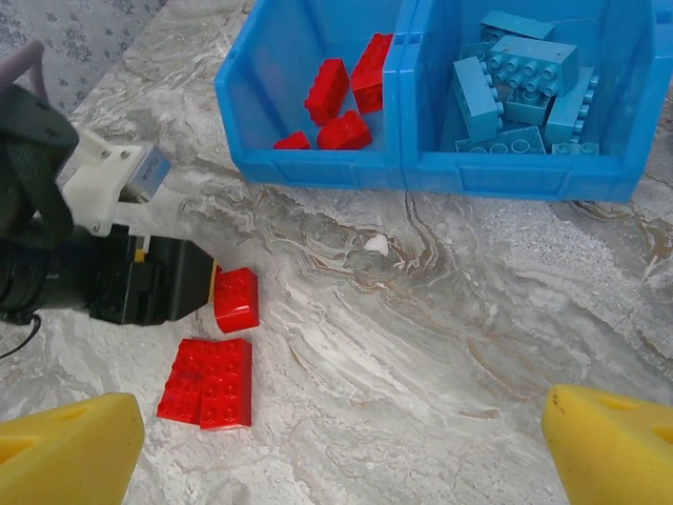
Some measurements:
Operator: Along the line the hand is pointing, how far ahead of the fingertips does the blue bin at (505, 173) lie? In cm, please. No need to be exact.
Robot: Approximately 21 centimeters.
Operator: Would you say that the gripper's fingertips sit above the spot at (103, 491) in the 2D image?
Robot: Yes.
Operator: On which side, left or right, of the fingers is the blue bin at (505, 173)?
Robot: From what I can see, right.
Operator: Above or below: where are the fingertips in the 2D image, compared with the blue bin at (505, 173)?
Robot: The fingertips appear below the blue bin at (505, 173) in the 2D image.
